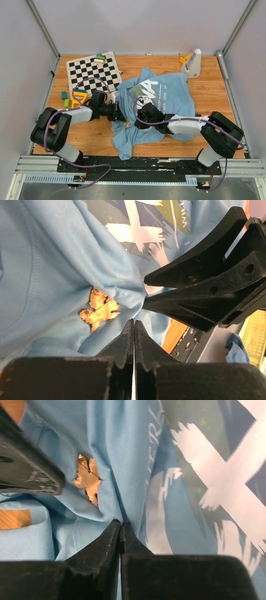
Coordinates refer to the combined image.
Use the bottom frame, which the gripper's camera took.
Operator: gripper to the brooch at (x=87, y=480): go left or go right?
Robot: left
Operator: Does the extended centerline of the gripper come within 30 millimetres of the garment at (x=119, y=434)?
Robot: no
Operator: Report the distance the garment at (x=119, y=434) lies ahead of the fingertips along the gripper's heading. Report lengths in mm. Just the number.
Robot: 39
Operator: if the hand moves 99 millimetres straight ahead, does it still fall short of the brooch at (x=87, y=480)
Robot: no
